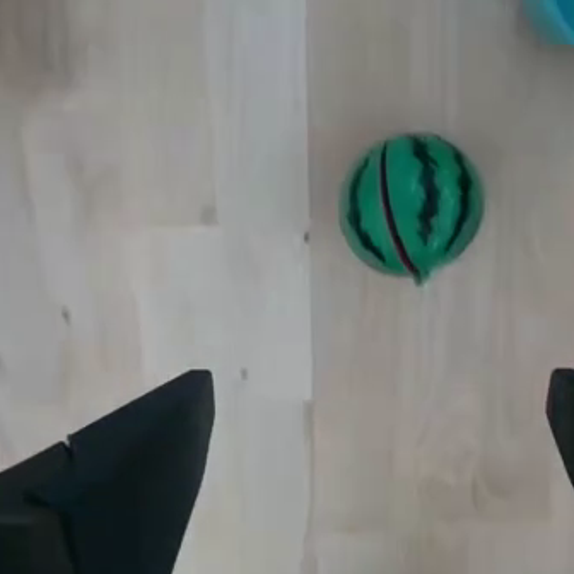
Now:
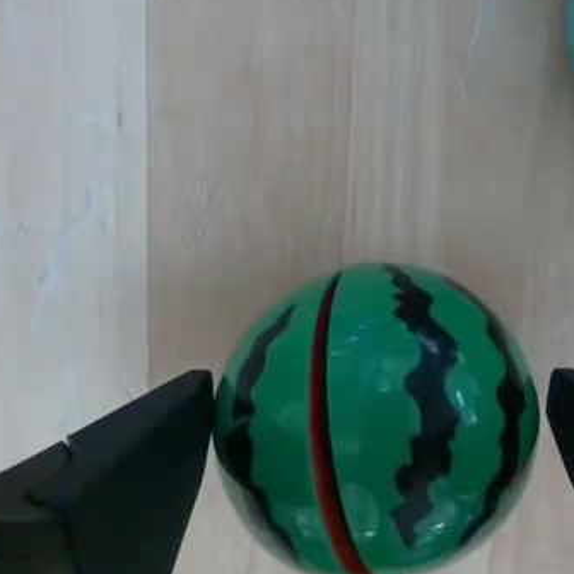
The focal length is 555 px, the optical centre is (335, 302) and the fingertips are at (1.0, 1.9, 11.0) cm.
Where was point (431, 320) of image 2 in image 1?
[428, 155]
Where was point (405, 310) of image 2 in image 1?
[417, 153]
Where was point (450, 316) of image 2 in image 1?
[436, 153]
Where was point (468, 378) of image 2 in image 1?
[444, 177]
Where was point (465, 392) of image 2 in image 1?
[443, 182]
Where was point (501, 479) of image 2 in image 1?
[462, 217]
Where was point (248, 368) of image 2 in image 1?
[354, 184]
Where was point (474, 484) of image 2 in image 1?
[449, 218]
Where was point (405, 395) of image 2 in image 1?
[418, 186]
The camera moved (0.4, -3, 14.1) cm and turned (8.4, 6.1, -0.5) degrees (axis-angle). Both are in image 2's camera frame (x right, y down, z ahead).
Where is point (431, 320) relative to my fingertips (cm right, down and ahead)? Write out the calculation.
In image 1: (428, 155)
Lens distortion: small
Without the rotation = (428, 155) rotated by (-8.4, -6.1, 0.5) degrees = (367, 241)
Parallax in y = 241 - 320 = -79 px
Pixels from centre = 241 - 302 = -61 px
Depth = (focal length × move down - pixels from centre × move ahead) / parallax = (555 × (-3) - (-61) × 14.1) / (-79) = (-1665 - (-860.1)) / (-79) = -804.9 / (-79) = 10.2 cm
Right of the camera = (x - centre x) × depth / focal length = (431 - 335) × 10.2 / 555 = 1.8 cm
Down from the camera = (y - centre y) × depth / focal length = (320 - 302) × 10.2 / 555 = 0.3 cm
From the fingertips = (right, down, depth) - fingertips = (1.8, 0.3, 10.2) - (1.0, 1.9, 11.0) = (0.8, -1.6, -0.8) cm
Would closing now pinch that exact spot? maybe
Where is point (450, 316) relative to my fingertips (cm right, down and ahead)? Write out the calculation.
In image 1: (436, 153)
Lens distortion: small
Without the rotation = (436, 153) rotated by (-8.4, -6.1, 0.5) degrees = (375, 240)
Parallax in y = 240 - 316 = -76 px
Pixels from centre = 240 - 302 = -62 px
Depth = (focal length × move down - pixels from centre × move ahead) / parallax = (555 × (-3) - (-62) × 14.1) / (-76) = (-1665 - (-874.2)) / (-76) = -790.8 / (-76) = 10.4 cm
Right of the camera = (x - centre x) × depth / focal length = (450 - 335) × 10.4 / 555 = 2.2 cm
Down from the camera = (y - centre y) × depth / focal length = (316 - 302) × 10.4 / 555 = 0.3 cm
From the fingertips = (right, down, depth) - fingertips = (2.2, 0.3, 10.4) - (1.0, 1.9, 11.0) = (1.2, -1.6, -0.6) cm
Would closing now pinch that exact spot? maybe
